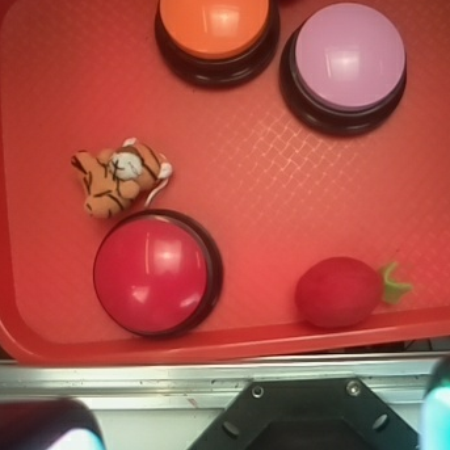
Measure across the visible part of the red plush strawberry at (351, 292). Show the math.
Actual size ≈ 7.5 cm
Edges: (295, 292), (406, 292)
Size in the image = 406 - 295 = 111 px
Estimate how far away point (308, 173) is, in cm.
29.4
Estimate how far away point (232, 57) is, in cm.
27.2
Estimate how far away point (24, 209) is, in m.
0.288
